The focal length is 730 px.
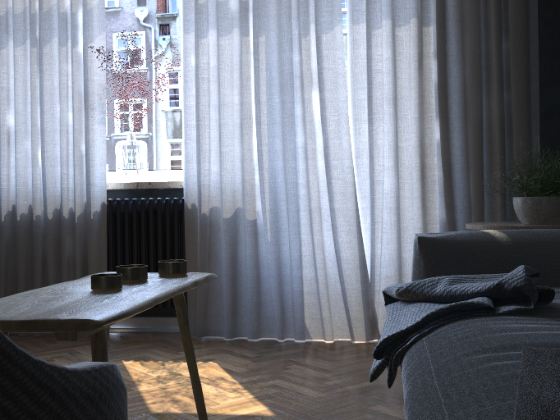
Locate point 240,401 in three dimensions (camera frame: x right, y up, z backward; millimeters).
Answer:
(-143, -689, -2640)

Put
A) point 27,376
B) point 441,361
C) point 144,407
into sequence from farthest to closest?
point 144,407 → point 441,361 → point 27,376

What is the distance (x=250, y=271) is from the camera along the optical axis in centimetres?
377

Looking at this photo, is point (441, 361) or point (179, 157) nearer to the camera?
point (441, 361)

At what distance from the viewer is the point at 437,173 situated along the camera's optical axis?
365 cm

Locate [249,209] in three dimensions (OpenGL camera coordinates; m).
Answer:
(-0.16, 0.00, -3.77)

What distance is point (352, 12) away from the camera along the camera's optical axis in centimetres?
372

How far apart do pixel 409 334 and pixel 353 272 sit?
1.73m

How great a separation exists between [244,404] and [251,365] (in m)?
0.61

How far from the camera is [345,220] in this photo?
3.68 m

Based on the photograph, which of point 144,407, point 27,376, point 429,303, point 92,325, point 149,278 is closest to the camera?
point 27,376

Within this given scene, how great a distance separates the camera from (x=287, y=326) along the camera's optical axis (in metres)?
3.78

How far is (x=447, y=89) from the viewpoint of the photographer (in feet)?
11.9

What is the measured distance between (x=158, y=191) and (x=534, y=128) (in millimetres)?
2028

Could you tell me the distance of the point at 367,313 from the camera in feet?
12.1

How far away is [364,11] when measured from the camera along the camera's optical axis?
3717mm

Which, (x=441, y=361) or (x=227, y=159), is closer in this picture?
(x=441, y=361)

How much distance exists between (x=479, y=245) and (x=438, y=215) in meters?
1.14

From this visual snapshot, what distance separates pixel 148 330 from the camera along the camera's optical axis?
4.07m

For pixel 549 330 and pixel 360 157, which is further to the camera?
pixel 360 157

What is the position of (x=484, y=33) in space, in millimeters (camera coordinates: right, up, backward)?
(1023, 887, -3631)

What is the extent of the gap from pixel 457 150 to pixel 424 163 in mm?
176

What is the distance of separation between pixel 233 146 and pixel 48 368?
3.26 meters
